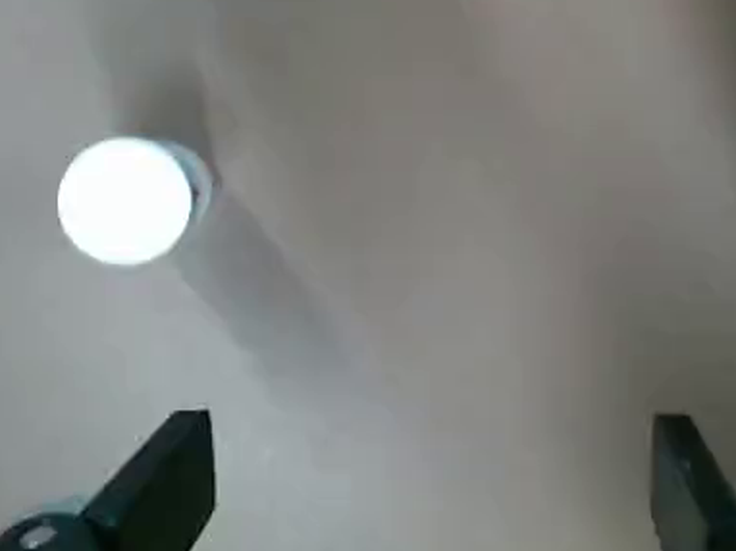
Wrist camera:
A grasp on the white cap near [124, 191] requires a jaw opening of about 5.9 centimetres.
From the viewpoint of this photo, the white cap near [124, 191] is 34.9 centimetres away.
